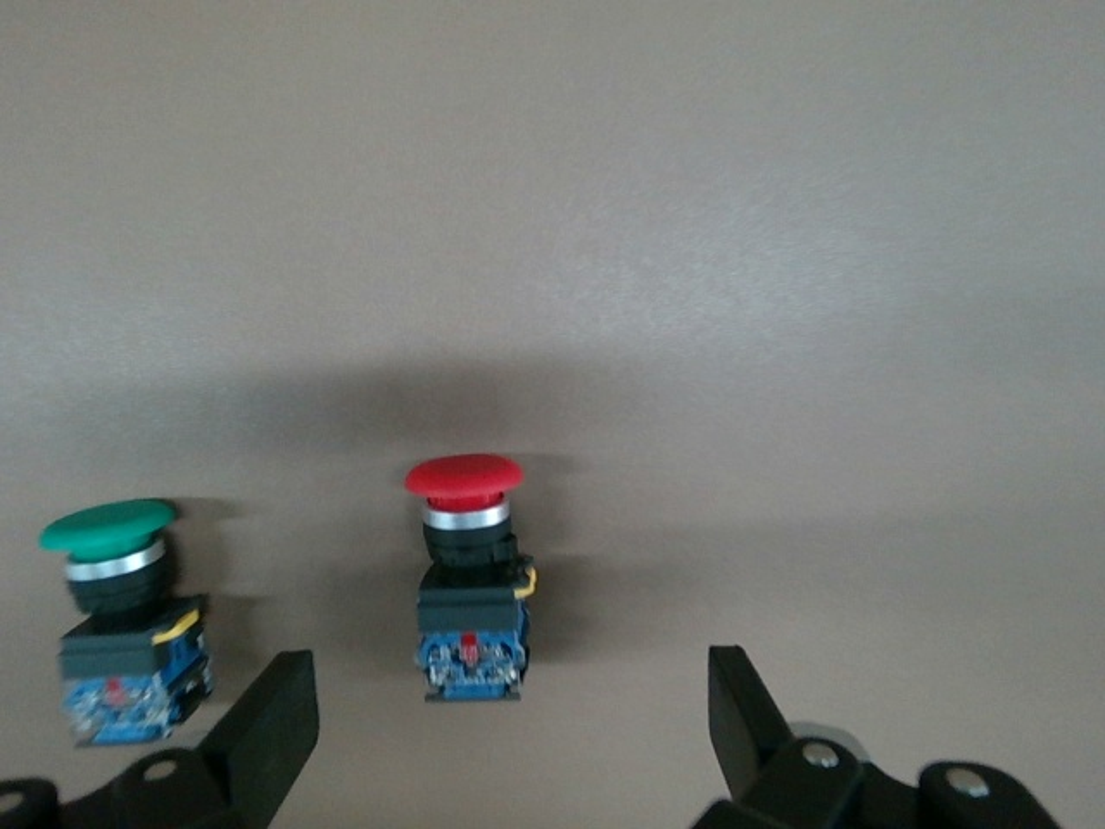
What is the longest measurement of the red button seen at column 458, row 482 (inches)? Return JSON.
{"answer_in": 1.5}
